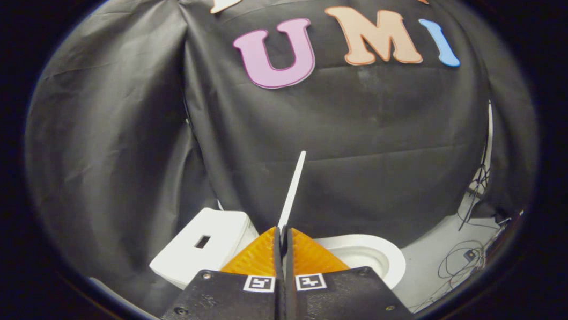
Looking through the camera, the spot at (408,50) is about 274 mm away.
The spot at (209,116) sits 456 mm from the camera.
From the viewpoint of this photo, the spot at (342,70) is 351 mm away.
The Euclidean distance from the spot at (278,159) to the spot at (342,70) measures 312 mm.
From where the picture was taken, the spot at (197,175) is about 462 mm away.
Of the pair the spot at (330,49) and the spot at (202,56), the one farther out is the spot at (202,56).
